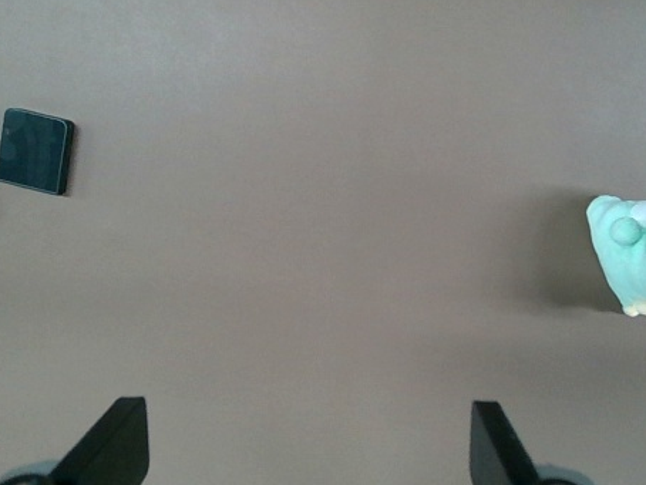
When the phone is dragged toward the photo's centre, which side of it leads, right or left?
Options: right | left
right
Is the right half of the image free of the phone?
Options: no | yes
yes
